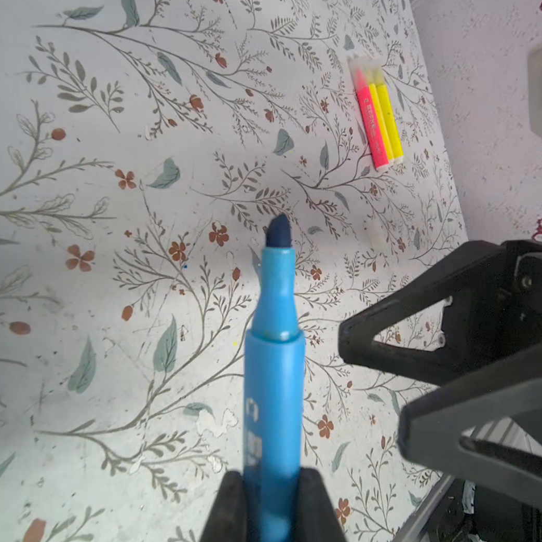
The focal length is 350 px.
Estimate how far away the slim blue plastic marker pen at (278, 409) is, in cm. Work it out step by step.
Real span ≈ 1.4 cm
Edge pixels: (245, 408), (302, 410)
Span in pixels = √((302 − 245)² + (410 − 408)²) = 57 px
Distance = focal length × real span / span in pixels = 350 × 1.4 / 57 = 8.6 cm
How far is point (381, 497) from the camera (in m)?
0.322
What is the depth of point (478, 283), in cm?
15.2
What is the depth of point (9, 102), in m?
0.177
